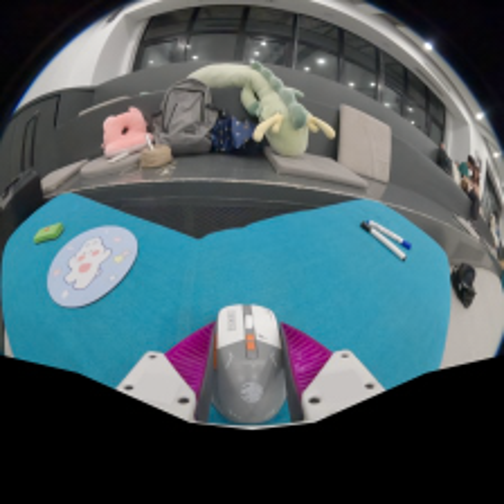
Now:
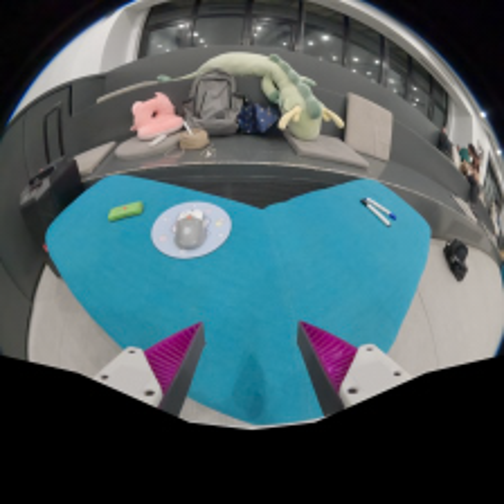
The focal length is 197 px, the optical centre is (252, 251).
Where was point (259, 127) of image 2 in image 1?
[234, 142]
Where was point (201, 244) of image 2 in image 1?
[83, 287]
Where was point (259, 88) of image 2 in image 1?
[239, 101]
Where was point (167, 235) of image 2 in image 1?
[62, 268]
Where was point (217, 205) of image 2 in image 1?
[132, 232]
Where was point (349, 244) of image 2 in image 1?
[345, 297]
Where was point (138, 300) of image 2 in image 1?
[24, 343]
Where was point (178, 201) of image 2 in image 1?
[96, 224]
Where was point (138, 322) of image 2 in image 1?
out of view
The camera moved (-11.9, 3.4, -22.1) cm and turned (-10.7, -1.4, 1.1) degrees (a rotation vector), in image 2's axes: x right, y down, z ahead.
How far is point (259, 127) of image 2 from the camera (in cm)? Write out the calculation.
Match in image 1: (234, 142)
Lens distortion: too large to triangulate
Depth ≈ 96.6 cm
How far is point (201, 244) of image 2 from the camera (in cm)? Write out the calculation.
Match in image 1: (83, 287)
Lens distortion: too large to triangulate
Depth ≈ 42.6 cm
